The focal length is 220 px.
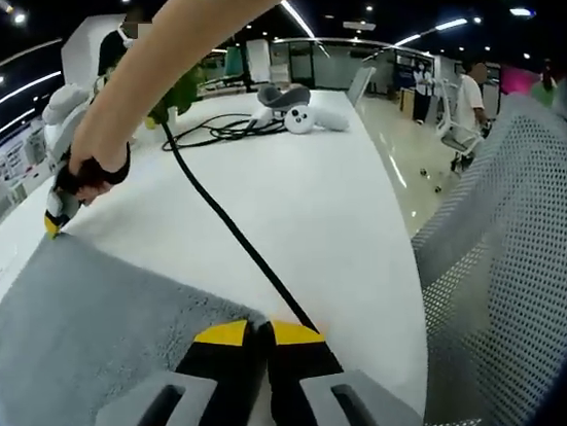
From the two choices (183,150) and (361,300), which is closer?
(361,300)

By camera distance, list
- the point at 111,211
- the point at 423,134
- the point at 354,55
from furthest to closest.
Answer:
1. the point at 354,55
2. the point at 423,134
3. the point at 111,211

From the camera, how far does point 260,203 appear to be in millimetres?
234

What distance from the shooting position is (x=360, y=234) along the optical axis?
18.8 cm

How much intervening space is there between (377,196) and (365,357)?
0.594 feet

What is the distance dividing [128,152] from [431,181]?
2.731 metres

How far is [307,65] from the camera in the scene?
486.5 centimetres

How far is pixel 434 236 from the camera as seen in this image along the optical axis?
0.161 metres

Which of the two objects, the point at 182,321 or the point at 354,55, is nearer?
the point at 182,321

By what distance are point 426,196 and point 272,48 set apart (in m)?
5.220

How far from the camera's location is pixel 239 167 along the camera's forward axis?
12.38 inches

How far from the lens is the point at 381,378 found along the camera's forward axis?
88mm

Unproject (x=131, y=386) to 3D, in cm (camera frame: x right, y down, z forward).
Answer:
(-9.3, 10.8, 7.7)

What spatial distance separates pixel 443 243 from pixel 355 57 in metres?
6.487

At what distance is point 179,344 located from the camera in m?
0.106

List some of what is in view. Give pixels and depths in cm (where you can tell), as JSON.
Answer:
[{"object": "grey towel", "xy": [79, 332]}, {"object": "white tabletop", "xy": [295, 200], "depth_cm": 23.5}]

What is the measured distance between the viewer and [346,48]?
4.507 meters

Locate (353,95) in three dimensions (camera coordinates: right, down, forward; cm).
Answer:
(36.7, -60.6, 96.8)
